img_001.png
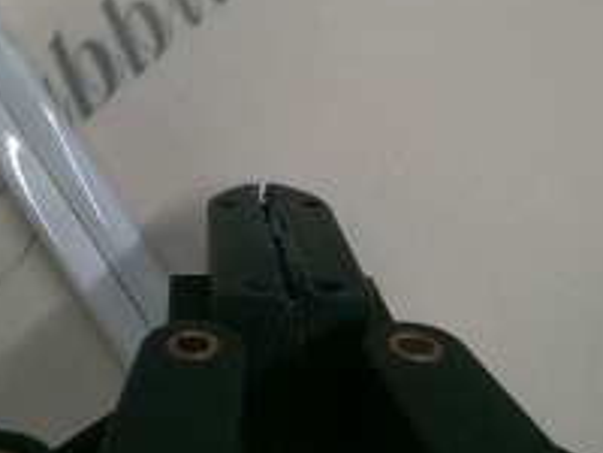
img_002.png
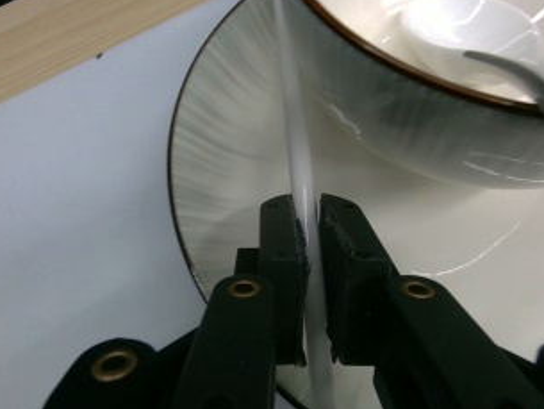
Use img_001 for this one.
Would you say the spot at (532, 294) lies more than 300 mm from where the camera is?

Nope

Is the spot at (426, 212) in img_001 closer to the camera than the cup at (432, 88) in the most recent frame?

Nope

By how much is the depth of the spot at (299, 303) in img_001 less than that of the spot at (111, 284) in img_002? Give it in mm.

60 mm

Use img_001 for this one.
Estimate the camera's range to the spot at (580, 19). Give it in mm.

158 mm

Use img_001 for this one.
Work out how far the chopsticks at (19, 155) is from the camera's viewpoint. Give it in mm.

112 mm

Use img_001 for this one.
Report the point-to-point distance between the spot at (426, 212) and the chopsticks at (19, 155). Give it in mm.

78 mm

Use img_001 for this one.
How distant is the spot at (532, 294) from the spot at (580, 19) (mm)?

68 mm

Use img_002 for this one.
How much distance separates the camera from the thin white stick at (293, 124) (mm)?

122 mm

